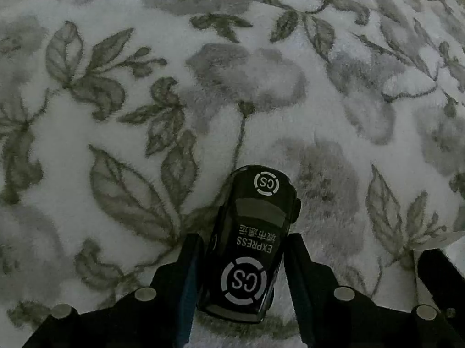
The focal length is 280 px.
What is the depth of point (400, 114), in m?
0.172
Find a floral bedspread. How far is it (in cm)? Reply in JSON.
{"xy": [113, 40], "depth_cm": 14.0}
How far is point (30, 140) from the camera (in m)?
0.118
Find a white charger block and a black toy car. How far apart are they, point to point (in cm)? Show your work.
White charger block: at (454, 244), depth ≈ 12.9 cm
Black toy car: at (240, 263), depth ≈ 10.4 cm
Difference in the image plane ≈ 12.8 cm
Depth difference = 12.9 − 10.4 = 2.5 cm
Total distance = √(difference in the image plane² + depth difference²) = √(12.8² + 2.5²) = 13.0 cm
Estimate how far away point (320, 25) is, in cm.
16.5
